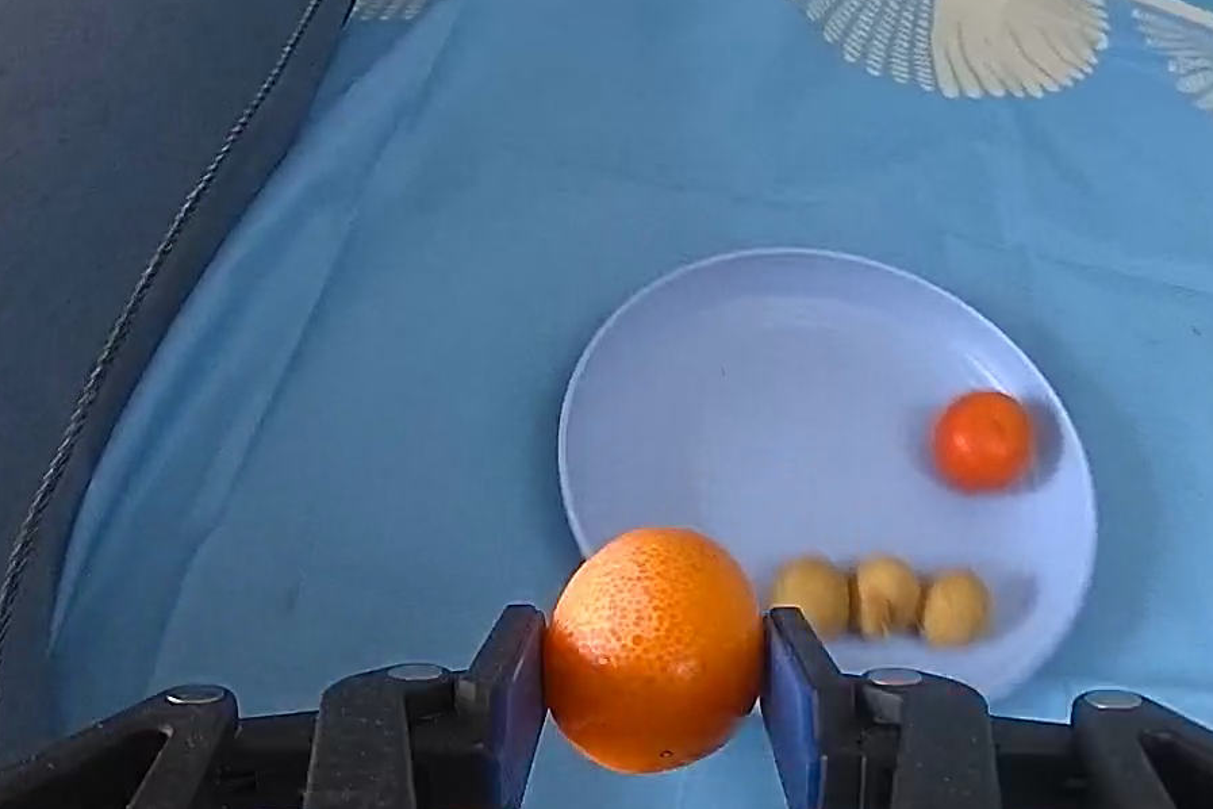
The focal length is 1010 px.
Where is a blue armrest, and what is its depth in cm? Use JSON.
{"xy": [10, 92], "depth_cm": 25.9}
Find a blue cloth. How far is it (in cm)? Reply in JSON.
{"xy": [415, 364], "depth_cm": 37.5}
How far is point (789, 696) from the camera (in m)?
0.119
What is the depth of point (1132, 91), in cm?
54.0
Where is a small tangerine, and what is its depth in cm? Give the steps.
Position in the image: (983, 437)
Endpoints: (985, 390), (985, 494)
Size in pixels = 494 - 390 = 104 px
Actual size ≈ 3.9 cm
Distance = focal length * actual size / size in pixels = 1010 * 3.9 / 104 = 37.9 cm
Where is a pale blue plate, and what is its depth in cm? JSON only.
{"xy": [767, 349], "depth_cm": 39.1}
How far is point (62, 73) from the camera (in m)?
0.282
